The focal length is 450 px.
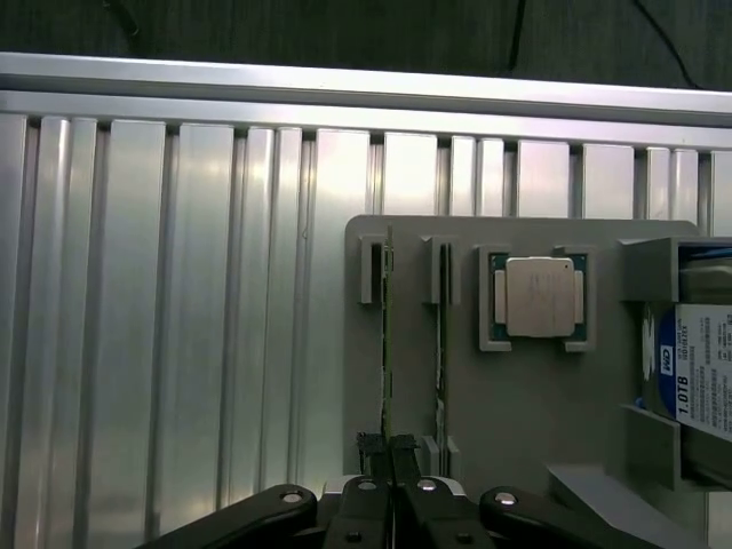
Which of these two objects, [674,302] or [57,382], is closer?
[674,302]

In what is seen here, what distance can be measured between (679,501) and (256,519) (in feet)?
0.898

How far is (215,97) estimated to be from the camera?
26.7cm

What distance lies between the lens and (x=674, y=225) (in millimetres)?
261

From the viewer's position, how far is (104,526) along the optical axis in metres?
0.251

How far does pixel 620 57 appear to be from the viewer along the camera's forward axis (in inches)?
45.83

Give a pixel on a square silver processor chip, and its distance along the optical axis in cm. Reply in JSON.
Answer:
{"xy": [539, 296], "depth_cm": 24.0}

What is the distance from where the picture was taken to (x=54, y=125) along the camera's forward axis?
258 mm

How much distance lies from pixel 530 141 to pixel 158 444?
28.0 cm

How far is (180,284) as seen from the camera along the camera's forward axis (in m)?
0.258

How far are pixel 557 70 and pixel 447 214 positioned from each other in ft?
3.650

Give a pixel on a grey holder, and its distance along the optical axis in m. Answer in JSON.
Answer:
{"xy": [516, 423], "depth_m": 0.250}

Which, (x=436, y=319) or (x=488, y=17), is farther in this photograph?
(x=488, y=17)

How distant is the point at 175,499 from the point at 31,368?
11.1cm

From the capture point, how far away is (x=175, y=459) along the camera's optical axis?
0.833 feet

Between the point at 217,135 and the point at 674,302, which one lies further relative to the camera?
the point at 217,135

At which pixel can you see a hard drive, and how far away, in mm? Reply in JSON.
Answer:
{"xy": [700, 376], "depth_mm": 207}

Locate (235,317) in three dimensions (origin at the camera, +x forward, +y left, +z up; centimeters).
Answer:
(26.0, 7.5, -2.2)

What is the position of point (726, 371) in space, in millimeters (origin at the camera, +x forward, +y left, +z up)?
(193, -157, -40)

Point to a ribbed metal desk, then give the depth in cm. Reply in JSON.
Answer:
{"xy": [172, 321], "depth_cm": 25.7}

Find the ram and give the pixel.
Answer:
(387, 333)

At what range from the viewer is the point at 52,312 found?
0.836ft
